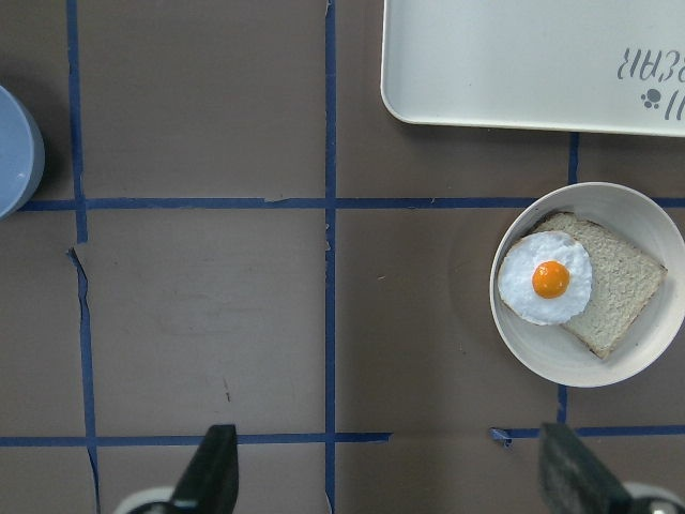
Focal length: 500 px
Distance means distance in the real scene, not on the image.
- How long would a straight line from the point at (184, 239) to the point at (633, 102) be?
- 459 mm.
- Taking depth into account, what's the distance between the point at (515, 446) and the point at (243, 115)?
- 433 mm.
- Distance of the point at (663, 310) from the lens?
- 492 mm.
